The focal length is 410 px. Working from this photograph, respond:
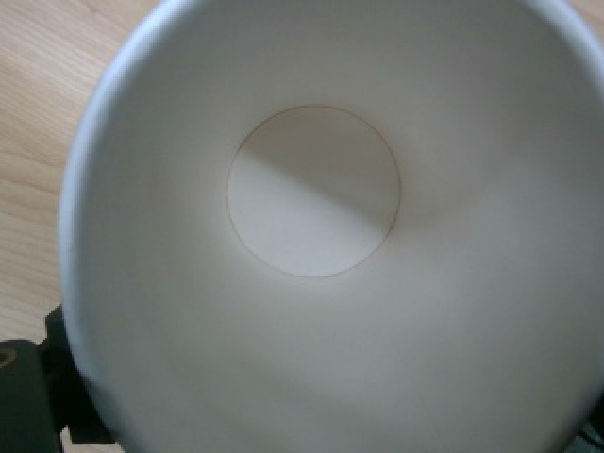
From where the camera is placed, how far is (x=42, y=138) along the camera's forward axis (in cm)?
21.6

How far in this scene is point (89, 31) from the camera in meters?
0.22

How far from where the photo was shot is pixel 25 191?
0.701ft

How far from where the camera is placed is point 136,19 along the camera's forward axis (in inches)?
8.68

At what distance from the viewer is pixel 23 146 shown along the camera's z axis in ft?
0.71

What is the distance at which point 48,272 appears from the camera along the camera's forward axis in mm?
211

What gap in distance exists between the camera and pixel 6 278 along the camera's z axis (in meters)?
0.21

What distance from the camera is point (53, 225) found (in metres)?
0.21

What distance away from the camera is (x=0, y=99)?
0.711ft
